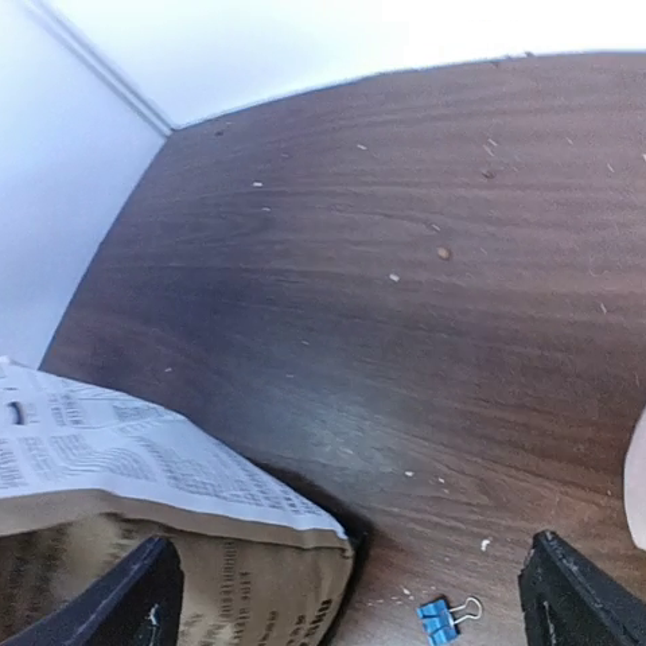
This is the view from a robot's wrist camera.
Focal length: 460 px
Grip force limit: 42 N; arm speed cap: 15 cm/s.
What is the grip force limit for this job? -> 42 N
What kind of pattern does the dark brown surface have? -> Wood grain
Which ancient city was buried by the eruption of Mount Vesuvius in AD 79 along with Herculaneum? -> Pompeii
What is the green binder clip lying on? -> The clip is blue; it's on a wooden surface.
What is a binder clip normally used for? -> Holding sheets of paper together
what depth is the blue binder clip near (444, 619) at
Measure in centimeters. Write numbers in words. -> Twenty-one centimetres
